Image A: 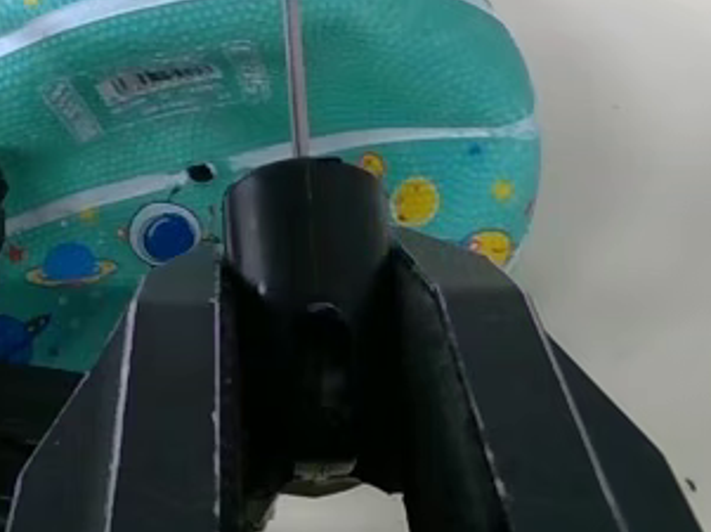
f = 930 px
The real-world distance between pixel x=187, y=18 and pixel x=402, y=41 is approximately 50 millimetres.
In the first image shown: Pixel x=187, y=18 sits 206 millimetres from the camera.
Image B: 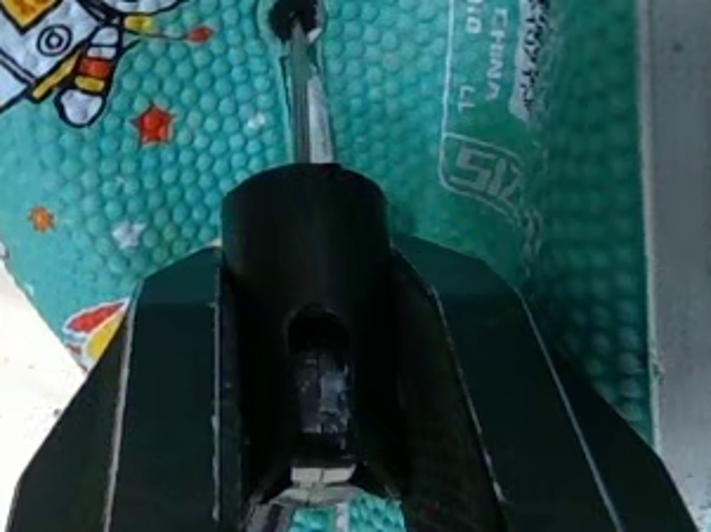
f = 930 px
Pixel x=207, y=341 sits 77 millimetres from the camera.
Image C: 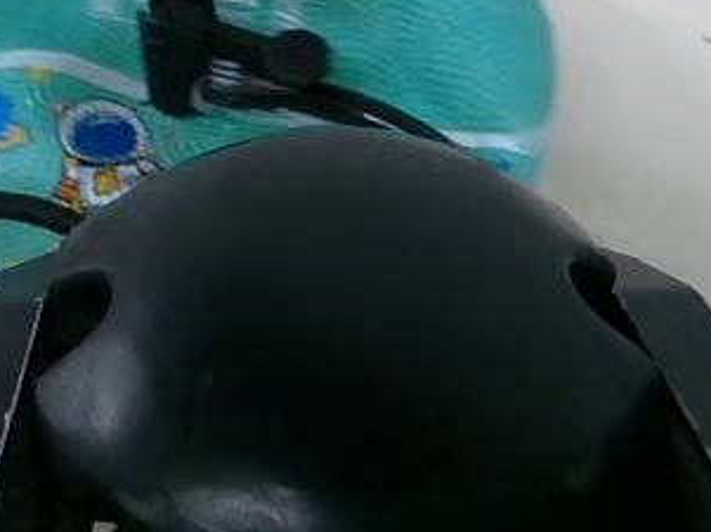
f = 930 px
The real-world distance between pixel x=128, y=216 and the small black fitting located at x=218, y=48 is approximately 131 millimetres.
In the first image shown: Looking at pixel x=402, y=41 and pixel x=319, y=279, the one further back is pixel x=402, y=41.
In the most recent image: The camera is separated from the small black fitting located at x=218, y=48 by 198 millimetres.
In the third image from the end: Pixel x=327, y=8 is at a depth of 204 millimetres.
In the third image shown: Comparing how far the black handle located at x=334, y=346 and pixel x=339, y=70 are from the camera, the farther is pixel x=339, y=70.
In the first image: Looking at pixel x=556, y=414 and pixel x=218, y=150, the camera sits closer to pixel x=556, y=414.
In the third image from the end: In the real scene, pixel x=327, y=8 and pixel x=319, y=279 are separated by 133 millimetres, point to point.
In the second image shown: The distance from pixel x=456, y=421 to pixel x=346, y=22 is 49 millimetres.
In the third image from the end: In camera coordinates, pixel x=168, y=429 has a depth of 65 millimetres.
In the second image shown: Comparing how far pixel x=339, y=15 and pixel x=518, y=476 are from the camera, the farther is pixel x=339, y=15.
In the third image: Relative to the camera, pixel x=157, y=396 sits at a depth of 63 millimetres.
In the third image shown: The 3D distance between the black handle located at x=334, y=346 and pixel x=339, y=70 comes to 147 millimetres.
